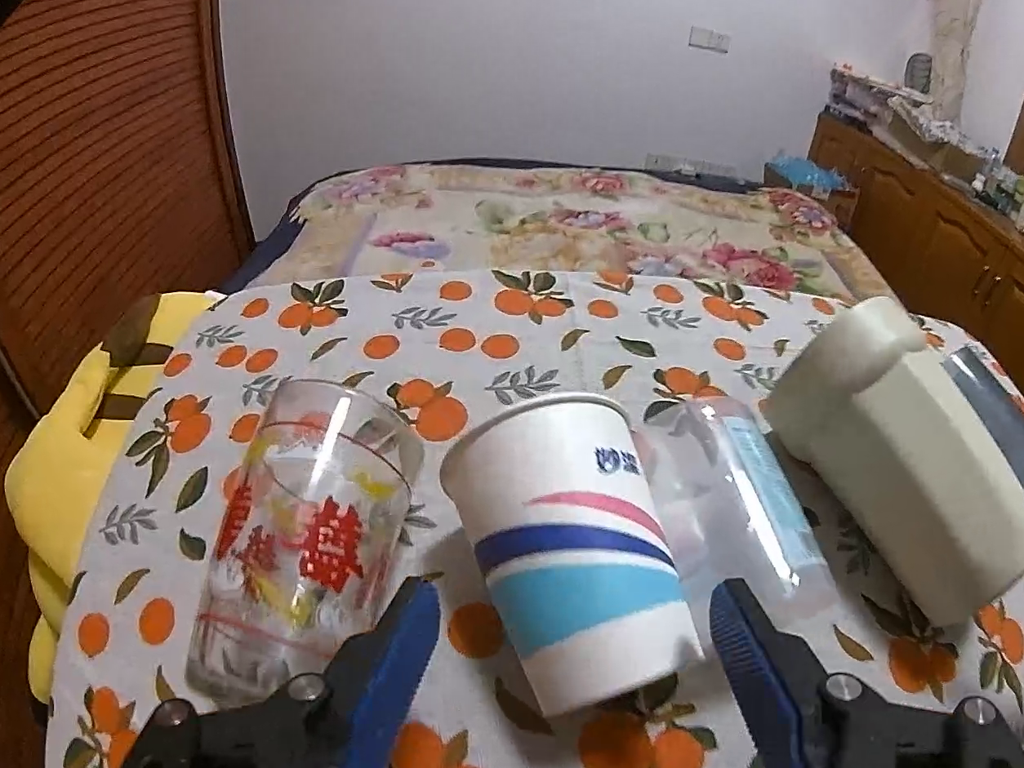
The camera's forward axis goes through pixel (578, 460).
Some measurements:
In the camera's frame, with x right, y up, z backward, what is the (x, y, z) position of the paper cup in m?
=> [-0.008, -0.008, -0.138]
